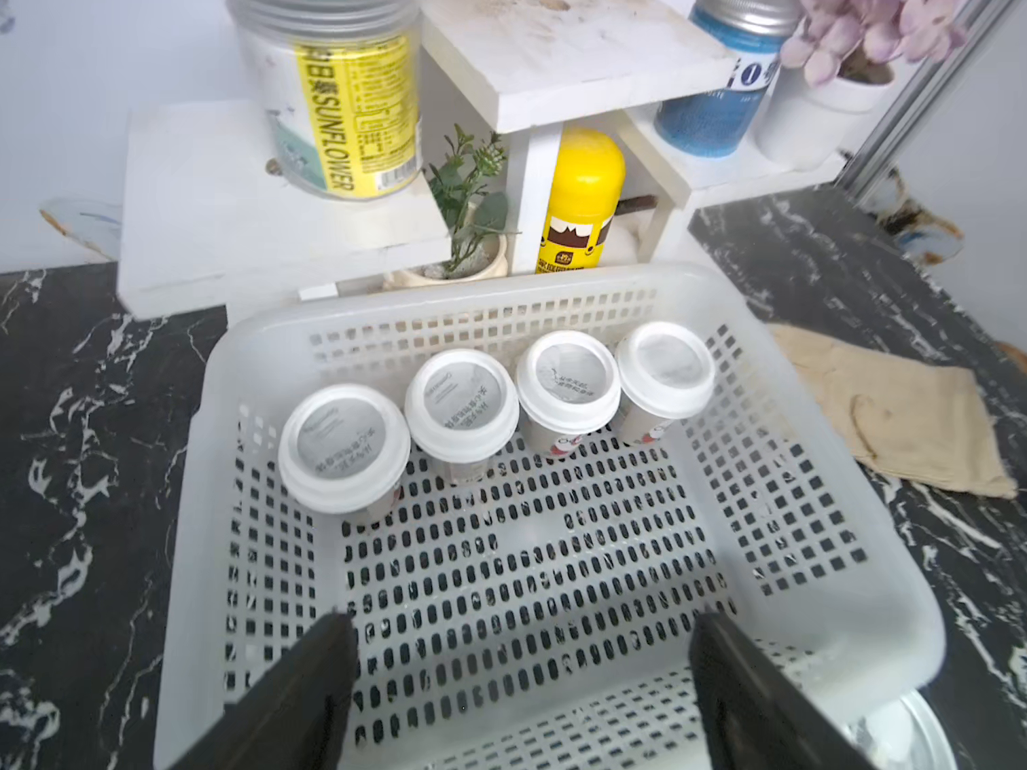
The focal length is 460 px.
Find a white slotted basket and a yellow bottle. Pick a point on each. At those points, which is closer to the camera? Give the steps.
White slotted basket: pixel (524, 591), depth ≈ 29.8 cm
Yellow bottle: pixel (583, 192), depth ≈ 34.8 cm
Comparison: 29.8 < 34.8
Closer to the camera: white slotted basket
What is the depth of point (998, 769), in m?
0.288
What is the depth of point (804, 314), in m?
0.489
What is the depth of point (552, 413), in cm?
28.3
